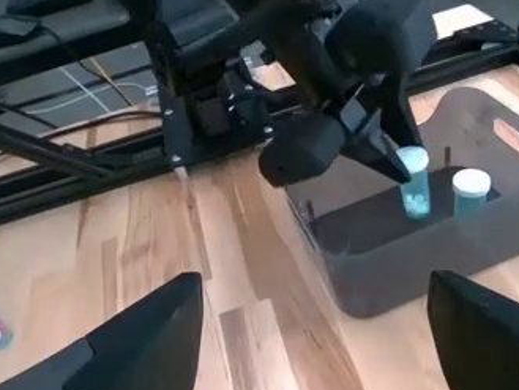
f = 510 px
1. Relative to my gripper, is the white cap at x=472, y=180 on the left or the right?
right
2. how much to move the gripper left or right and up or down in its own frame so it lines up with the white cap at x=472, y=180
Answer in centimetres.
right 13.5 / down 6.2
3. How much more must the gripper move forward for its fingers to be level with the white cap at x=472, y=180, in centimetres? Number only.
26.6
